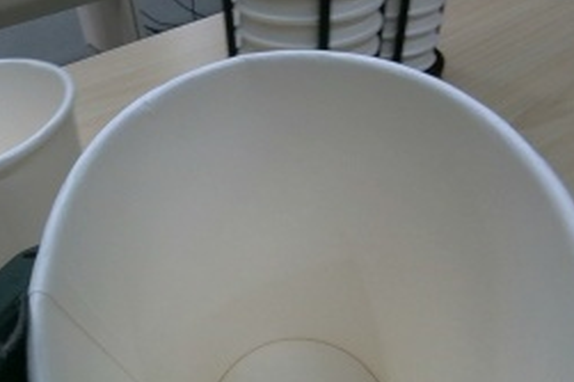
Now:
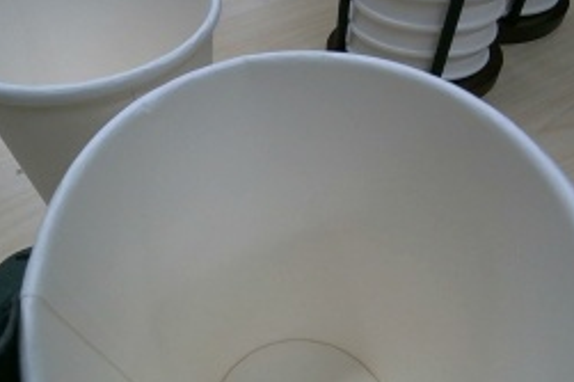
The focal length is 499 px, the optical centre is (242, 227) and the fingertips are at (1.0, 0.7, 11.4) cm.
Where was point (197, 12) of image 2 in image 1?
[54, 100]
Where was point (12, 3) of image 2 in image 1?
out of view
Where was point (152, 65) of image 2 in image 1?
[23, 145]
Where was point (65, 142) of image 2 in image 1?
out of view
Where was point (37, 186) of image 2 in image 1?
out of view
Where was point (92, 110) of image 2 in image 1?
out of view
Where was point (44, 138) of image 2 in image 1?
out of view
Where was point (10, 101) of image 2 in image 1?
out of view
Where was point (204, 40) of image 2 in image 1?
[66, 117]
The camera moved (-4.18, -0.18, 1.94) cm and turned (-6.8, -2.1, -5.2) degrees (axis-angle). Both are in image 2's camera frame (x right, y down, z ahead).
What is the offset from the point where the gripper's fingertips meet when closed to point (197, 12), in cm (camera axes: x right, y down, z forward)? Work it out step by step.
Match in image 1: (54, 100)
Lens distortion: small
With the camera's turn undone = (54, 100) rotated by (6.8, 2.1, 5.2) degrees = (83, 20)
Shift in x = 83 - 197 = -114 px
Pixels from centre = 83 - 242 = -159 px
Depth = (focal length × move right - pixels from centre × move ahead) / shift = (499 × (-4.18) - (-159) × 1.94) / (-114) = (-2085.82 - (-308.46)) / (-114) = -1777.36 / (-114) = 15.6 cm
Right of the camera = (x - centre x) × depth / focal length = (197 - 242) × 15.6 / 499 = -1.4 cm
Down from the camera = (y - centre y) × depth / focal length = (12 - 227) × 15.6 / 499 = -6.7 cm
From the fingertips = (right, down, depth) - fingertips = (-1.4, -6.7, 15.6) - (1.0, 0.7, 11.4) = (-2.4, -7.4, 4.2) cm
Between the fingers? no
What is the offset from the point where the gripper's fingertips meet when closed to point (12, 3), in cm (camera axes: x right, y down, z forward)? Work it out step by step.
Match in image 1: out of view, so can't triangulate
Depth by eye ≈ 17.5 cm
Right of the camera = (x - centre x) × depth / focal length = (12 - 242) × 17.5 / 499 = -8.1 cm
Down from the camera = (y - centre y) × depth / focal length = (3 - 227) × 17.5 / 499 = -7.9 cm
From the fingertips = (right, down, depth) - fingertips = (-8.1, -7.9, 17.5) - (1.0, 0.7, 11.4) = (-9.1, -8.6, 6.1) cm
Between the fingers? no
